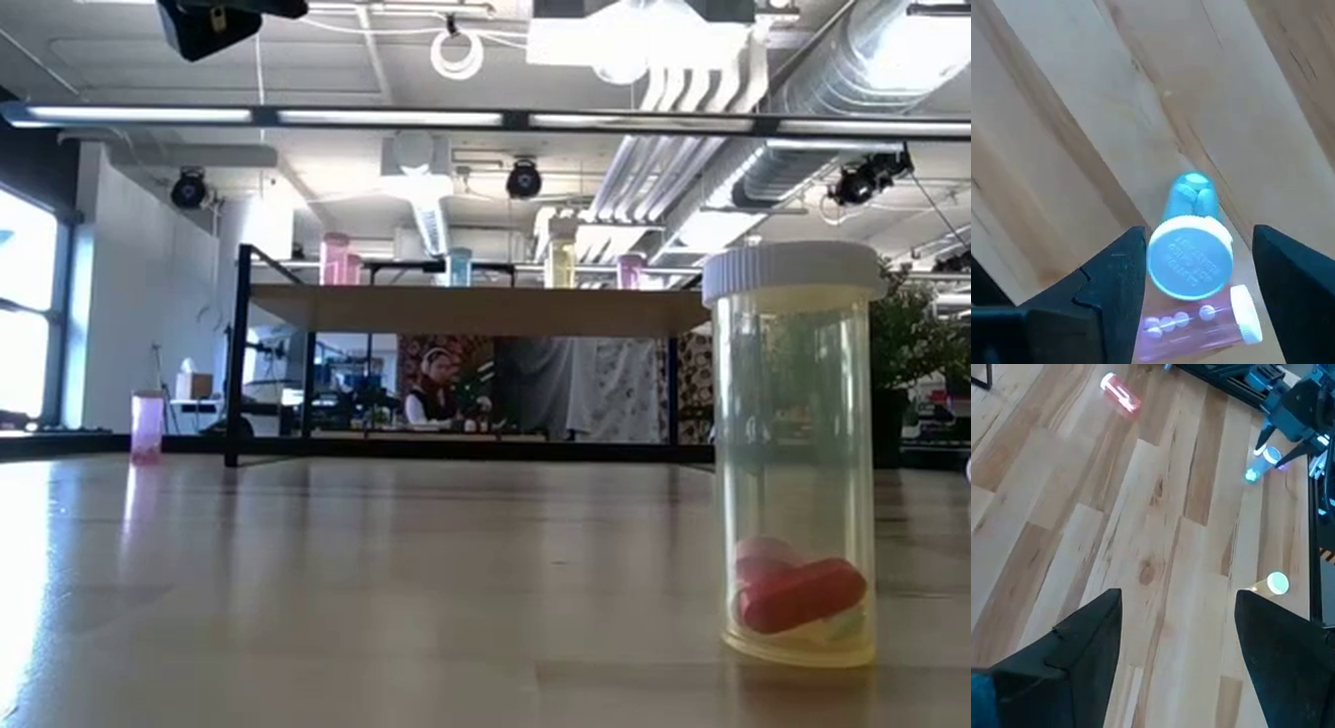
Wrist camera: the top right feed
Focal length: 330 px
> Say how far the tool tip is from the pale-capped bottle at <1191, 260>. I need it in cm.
About 1.2 cm.
